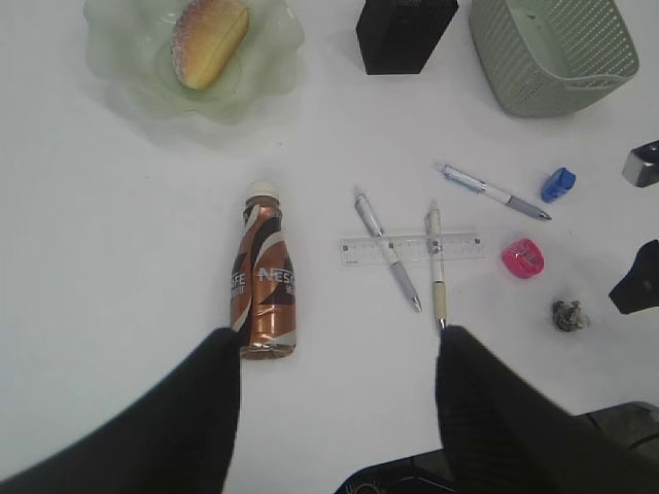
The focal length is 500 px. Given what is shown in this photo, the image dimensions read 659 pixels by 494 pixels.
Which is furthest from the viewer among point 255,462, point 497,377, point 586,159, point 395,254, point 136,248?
point 586,159

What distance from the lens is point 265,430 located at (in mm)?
440

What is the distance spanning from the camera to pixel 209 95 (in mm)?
550

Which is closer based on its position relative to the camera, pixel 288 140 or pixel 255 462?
pixel 255 462

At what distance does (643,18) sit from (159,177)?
2.460 ft

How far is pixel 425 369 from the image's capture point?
0.493m

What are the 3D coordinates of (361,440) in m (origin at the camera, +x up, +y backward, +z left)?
(-0.189, -0.456, -0.029)

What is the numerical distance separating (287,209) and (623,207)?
0.417 m

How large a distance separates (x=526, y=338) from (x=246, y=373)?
0.291 meters

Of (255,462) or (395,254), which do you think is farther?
(395,254)

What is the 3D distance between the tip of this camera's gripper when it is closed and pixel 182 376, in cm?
4.0

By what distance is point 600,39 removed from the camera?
2.110 feet

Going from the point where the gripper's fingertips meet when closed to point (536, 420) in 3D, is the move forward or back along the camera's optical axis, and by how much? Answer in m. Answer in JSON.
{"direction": "back", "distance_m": 0.041}

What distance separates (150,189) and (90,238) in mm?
71

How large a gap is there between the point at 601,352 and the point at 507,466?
545mm

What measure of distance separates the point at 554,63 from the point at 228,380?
0.724 m

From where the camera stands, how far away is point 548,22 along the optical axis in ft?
2.342

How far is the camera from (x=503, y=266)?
557mm

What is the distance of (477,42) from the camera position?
659 mm

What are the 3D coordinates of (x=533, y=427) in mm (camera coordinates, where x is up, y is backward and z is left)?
(-30, -77, -31)

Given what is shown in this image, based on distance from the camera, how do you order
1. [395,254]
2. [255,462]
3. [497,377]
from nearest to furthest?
[497,377], [255,462], [395,254]

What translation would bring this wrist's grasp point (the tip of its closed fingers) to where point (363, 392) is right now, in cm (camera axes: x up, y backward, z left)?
(-11.9, -35.1, -2.9)

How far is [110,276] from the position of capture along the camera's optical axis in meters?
0.459

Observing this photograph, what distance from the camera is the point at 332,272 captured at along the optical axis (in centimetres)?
50.8

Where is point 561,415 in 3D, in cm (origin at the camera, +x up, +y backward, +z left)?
(-2.9, -8.2, -3.7)

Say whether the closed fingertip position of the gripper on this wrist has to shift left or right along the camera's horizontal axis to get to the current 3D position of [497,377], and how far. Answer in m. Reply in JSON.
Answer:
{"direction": "right", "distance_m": 0.028}
